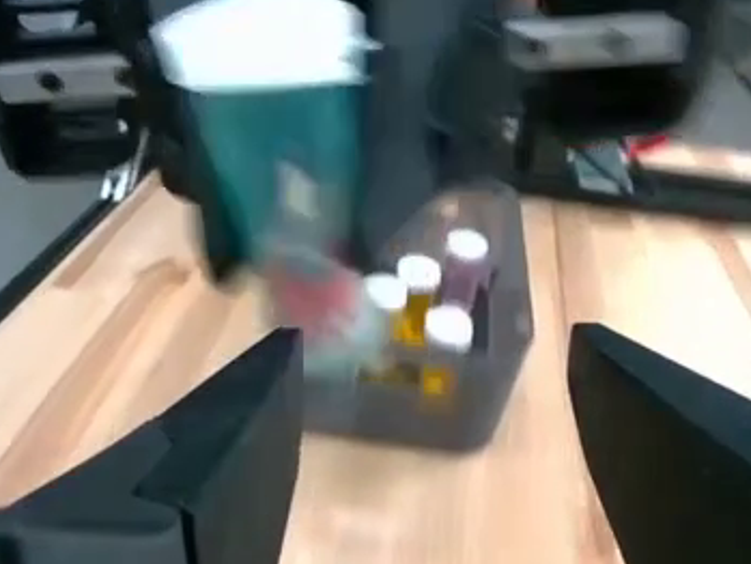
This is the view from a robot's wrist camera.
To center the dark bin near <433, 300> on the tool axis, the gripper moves 1.7 centimeters to the right and 12.8 centimeters down.
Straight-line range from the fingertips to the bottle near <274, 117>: 4.6 centimeters.
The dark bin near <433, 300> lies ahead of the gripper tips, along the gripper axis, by 29.3 centimeters.
